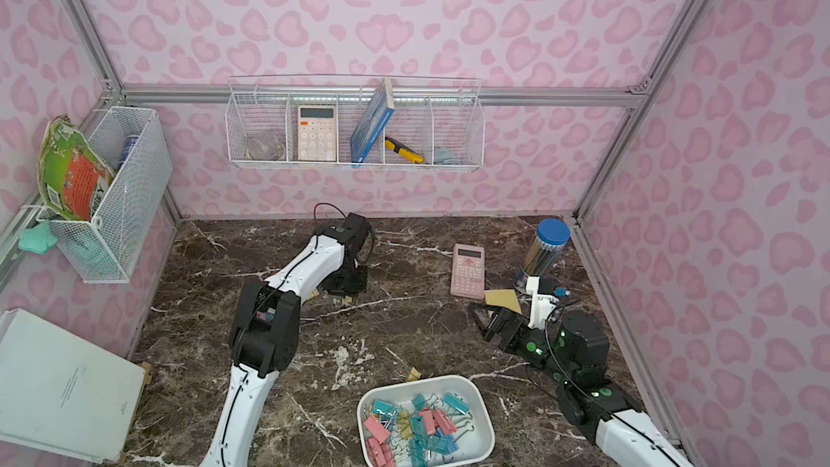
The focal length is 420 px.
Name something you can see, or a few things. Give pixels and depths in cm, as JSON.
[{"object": "yellow binder clip cluster", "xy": [404, 424], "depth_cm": 84.5}, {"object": "pink binder clip", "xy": [380, 450], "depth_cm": 80.4}, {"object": "white storage tray", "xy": [463, 386], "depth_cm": 85.2}, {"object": "teal binder clip", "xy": [382, 409], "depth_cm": 85.1}, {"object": "pencil jar blue lid", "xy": [549, 231], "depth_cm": 92.3}, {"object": "pink calculator", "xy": [467, 259], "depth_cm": 111.2}]
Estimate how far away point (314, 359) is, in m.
0.954
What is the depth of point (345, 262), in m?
0.795
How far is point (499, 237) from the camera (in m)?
1.183
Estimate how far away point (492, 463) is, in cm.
81.2
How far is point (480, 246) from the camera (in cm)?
116.0
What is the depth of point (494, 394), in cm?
89.9
